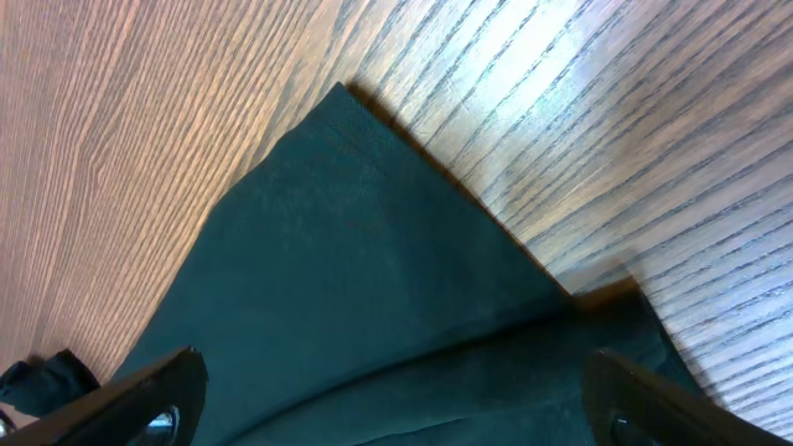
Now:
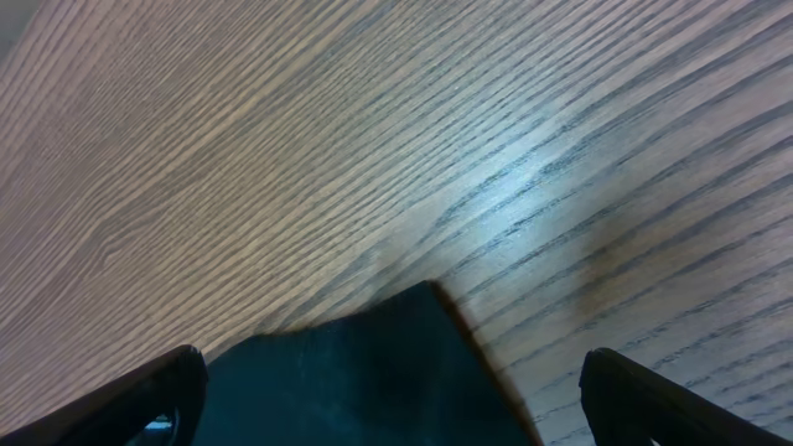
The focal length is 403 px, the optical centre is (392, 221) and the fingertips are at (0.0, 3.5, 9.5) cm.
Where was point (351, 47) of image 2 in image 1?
out of view
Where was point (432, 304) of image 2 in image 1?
[352, 104]
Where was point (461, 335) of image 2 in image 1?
[387, 124]
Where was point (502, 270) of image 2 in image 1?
[403, 48]
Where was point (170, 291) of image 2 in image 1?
[155, 184]
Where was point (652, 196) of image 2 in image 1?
out of view
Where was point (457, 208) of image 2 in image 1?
[348, 4]
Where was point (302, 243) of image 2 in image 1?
[237, 94]
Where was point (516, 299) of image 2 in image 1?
[420, 71]
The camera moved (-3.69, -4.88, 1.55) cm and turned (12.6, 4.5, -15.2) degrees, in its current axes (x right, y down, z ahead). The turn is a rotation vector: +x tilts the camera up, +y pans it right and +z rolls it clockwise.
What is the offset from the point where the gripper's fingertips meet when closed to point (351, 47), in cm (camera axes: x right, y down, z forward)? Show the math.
Match in image 1: out of view, so can't triangulate
Depth ~ 17.5 cm
Right of the camera = (x - centre x) * depth / focal length = (351 - 392) * 17.5 / 403 = -1.8 cm
Down from the camera = (y - centre y) * depth / focal length = (47 - 221) * 17.5 / 403 = -7.6 cm
From the fingertips = (right, down, depth) - fingertips = (-1.8, -7.6, 17.5) - (0.0, 3.5, 9.5) = (-1.8, -11.1, 8.0) cm
Between the fingers? no
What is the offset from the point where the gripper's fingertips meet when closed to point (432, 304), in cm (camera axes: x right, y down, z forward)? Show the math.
Match in image 1: (352, 104)
Lens distortion: small
Without the rotation = (352, 104) rotated by (-12.6, -4.5, 15.2) degrees = (342, 184)
Parallax in y = 184 - 304 = -120 px
Pixels from centre = 184 - 221 = -37 px
Depth = (focal length * move down - pixels from centre * move ahead) / parallax = (403 * (-4.88) - (-37) * 1.55) / (-120) = (-1966.64 - (-57.35)) / (-120) = -1909.29 / (-120) = 15.9 cm
Right of the camera = (x - centre x) * depth / focal length = (432 - 392) * 15.9 / 403 = 1.6 cm
Down from the camera = (y - centre y) * depth / focal length = (304 - 221) * 15.9 / 403 = 3.3 cm
From the fingertips = (right, down, depth) - fingertips = (1.6, 3.3, 15.9) - (0.0, 3.5, 9.5) = (1.6, -0.2, 6.4) cm
Between the fingers? no
